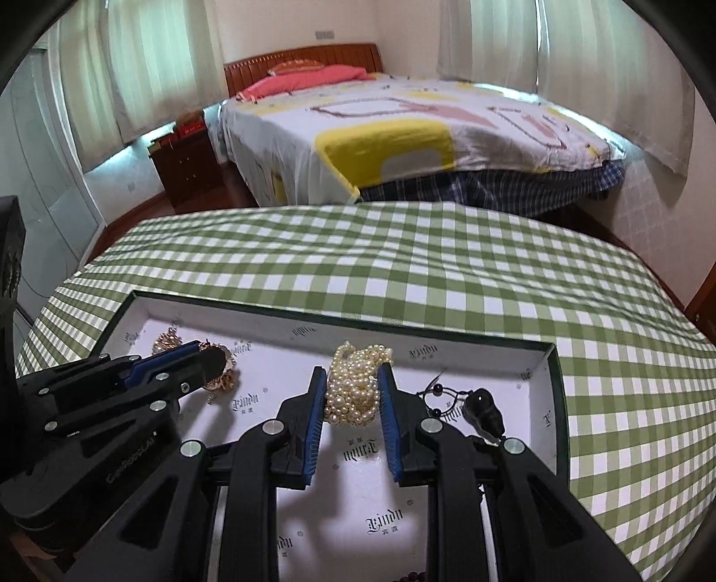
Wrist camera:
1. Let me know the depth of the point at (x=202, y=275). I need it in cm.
24.7cm
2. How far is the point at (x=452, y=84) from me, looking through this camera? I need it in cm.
105.6cm
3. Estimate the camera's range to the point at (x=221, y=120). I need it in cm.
144.7cm
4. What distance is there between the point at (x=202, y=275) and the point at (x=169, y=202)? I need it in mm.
2157mm
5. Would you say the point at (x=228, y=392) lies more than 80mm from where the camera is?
yes
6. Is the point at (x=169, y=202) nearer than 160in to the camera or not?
yes
